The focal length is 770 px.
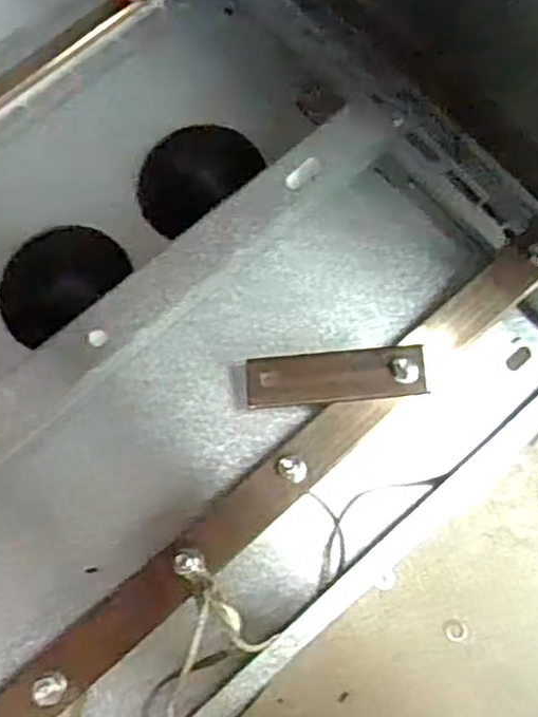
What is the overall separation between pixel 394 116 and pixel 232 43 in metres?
0.19

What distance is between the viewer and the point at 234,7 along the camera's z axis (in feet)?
2.32

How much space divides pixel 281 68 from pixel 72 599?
487 millimetres

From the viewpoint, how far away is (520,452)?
0.62 m

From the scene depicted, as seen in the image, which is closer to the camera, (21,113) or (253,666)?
(253,666)

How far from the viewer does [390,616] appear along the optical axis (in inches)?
23.72

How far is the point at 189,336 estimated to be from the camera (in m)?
0.65

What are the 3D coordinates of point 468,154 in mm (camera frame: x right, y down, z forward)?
(167, -171, 623)

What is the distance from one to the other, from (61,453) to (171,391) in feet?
0.32

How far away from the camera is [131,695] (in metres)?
0.60

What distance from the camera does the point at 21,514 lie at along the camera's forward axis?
62.5 centimetres

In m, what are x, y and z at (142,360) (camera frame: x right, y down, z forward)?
(-0.102, 0.000, 0.641)

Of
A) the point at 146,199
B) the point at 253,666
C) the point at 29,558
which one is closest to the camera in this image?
the point at 253,666

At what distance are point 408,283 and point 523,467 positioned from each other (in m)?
0.18

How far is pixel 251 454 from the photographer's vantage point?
2.077ft

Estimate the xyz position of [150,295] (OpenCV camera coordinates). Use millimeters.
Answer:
(-89, -50, 595)

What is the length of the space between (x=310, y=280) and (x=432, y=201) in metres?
0.12

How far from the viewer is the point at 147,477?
63.5cm

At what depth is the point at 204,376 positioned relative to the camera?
0.65 m

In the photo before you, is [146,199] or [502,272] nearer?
[502,272]

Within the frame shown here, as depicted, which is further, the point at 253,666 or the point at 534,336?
the point at 534,336

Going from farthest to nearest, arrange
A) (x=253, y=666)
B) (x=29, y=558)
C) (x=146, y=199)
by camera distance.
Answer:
(x=146, y=199) → (x=29, y=558) → (x=253, y=666)

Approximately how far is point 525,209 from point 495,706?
15.48 inches
